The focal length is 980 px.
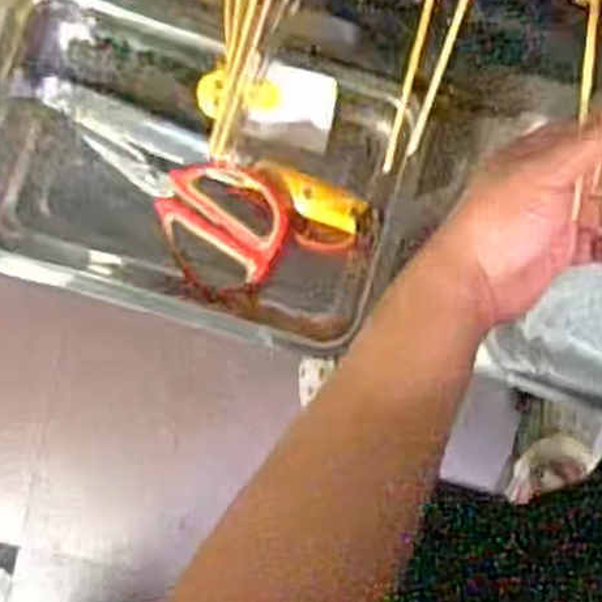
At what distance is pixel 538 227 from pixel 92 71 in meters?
0.401

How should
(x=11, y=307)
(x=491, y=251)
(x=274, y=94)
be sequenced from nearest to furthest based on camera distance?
(x=491, y=251)
(x=274, y=94)
(x=11, y=307)

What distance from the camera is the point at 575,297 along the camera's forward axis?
2.384 feet

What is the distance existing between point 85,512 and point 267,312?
39.47 inches

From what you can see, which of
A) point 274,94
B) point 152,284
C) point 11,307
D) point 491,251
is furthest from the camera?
point 11,307

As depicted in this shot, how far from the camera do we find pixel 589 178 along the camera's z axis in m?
0.546

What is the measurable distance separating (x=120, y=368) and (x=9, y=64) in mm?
970

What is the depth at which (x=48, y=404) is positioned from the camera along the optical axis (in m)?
1.633

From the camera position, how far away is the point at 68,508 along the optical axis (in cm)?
164.7

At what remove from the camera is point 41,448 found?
1618 mm

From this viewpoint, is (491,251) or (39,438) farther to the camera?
(39,438)

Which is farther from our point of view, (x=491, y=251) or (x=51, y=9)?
(x=51, y=9)

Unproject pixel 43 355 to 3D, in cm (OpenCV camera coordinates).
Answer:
(-41.1, 9.1, 163.0)

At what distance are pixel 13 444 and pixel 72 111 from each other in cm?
96.2

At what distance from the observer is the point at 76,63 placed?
77.3 cm

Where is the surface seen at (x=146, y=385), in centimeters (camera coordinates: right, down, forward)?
(-25.9, 14.6, 169.5)

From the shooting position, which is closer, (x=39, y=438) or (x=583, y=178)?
(x=583, y=178)

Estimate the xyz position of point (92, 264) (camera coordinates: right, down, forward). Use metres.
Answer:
(-0.165, -0.028, 0.809)

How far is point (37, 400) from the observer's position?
5.347 ft

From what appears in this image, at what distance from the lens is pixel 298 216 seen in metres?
0.744

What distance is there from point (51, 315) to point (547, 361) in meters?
1.072

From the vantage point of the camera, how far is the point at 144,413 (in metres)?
1.700

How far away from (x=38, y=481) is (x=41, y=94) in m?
0.991
